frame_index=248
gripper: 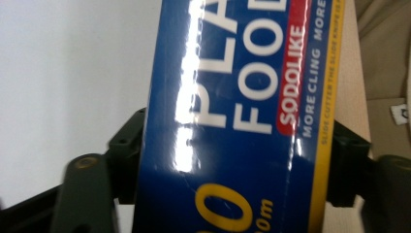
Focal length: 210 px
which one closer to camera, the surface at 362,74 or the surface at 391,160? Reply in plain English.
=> That's the surface at 391,160.
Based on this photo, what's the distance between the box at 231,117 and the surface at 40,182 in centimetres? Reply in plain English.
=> Around 23.8 centimetres, point to point.
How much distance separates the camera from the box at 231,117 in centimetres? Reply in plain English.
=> Roughly 6.2 centimetres from the viewpoint.
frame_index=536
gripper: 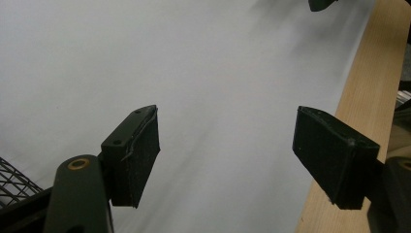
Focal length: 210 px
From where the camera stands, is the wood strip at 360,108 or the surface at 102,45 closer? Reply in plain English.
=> I'd say the surface at 102,45.
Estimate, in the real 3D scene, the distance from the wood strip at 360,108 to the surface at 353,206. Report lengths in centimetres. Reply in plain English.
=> Best guess: 21.7 centimetres.
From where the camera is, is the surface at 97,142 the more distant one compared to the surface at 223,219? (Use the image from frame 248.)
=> Yes.
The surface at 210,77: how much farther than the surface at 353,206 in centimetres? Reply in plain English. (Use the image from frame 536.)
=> 13.5 centimetres.
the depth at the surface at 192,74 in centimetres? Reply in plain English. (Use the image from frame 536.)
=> It's about 20.6 centimetres away.
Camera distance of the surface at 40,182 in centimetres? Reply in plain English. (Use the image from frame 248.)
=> 21.1 centimetres from the camera.
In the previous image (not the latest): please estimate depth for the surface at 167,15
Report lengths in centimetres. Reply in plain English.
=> About 6.6 centimetres from the camera.
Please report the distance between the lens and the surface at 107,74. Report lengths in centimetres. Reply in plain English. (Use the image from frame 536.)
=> About 19.2 centimetres from the camera.
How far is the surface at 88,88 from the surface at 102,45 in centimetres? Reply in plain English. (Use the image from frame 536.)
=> I'd say 4.8 centimetres.
